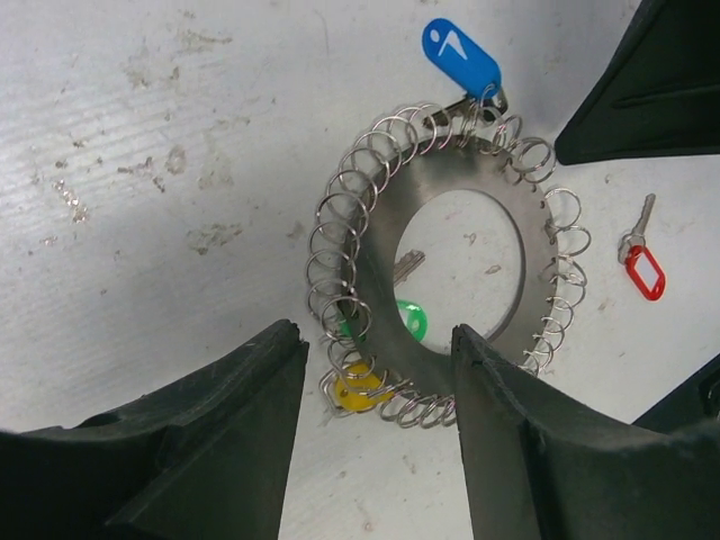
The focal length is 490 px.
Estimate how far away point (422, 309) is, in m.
0.25
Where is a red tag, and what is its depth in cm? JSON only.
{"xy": [647, 275], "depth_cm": 33.0}
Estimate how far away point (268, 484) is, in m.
0.11
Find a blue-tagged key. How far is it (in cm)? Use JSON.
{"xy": [451, 50], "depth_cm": 23.5}
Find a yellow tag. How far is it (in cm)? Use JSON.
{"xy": [352, 402], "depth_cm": 23.4}
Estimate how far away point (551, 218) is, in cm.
28.2
